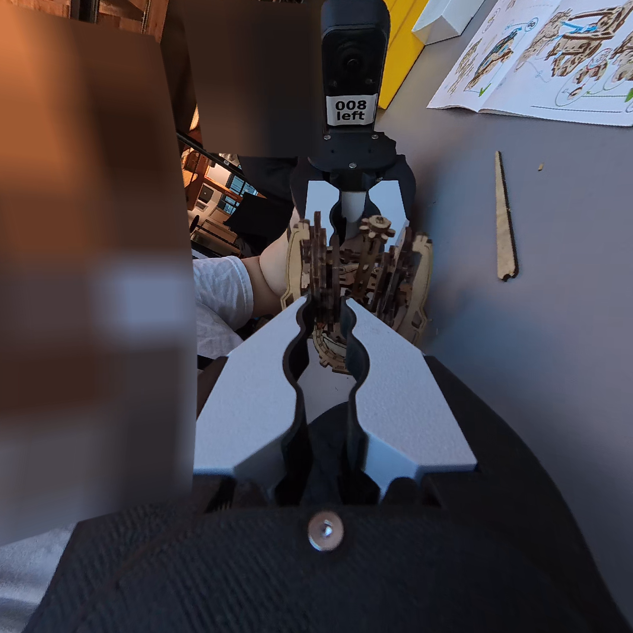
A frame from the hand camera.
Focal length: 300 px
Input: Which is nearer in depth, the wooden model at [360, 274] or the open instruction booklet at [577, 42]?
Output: the wooden model
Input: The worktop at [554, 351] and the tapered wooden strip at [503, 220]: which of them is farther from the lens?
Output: the tapered wooden strip
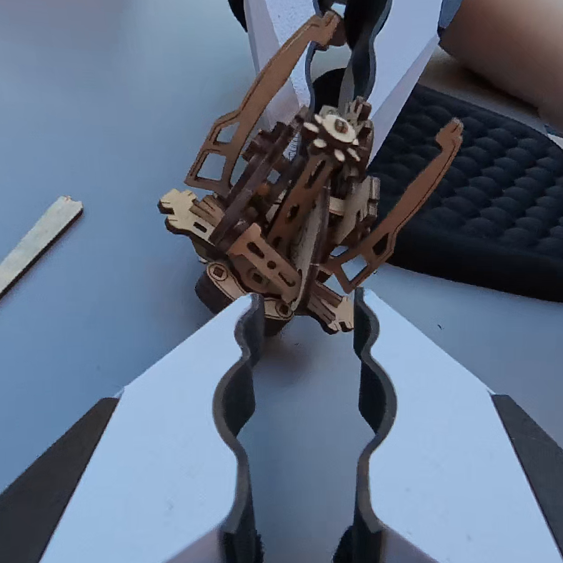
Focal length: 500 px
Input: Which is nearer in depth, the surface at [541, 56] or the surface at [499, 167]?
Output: the surface at [499, 167]
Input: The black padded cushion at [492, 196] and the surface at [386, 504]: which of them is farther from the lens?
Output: the black padded cushion at [492, 196]
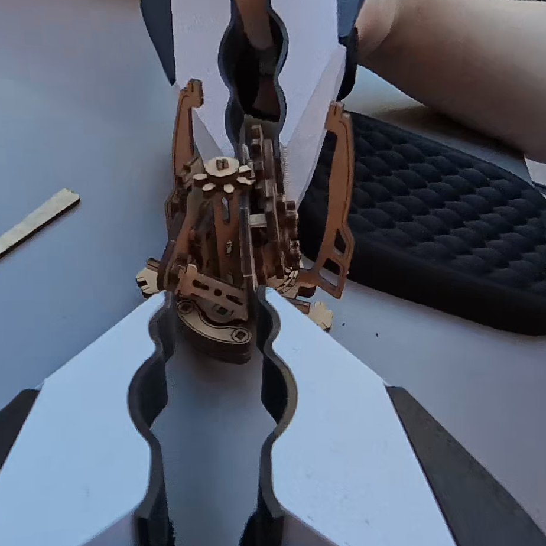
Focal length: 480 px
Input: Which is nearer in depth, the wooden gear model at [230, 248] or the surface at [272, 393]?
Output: the surface at [272, 393]
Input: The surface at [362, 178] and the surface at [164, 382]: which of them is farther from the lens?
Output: the surface at [362, 178]
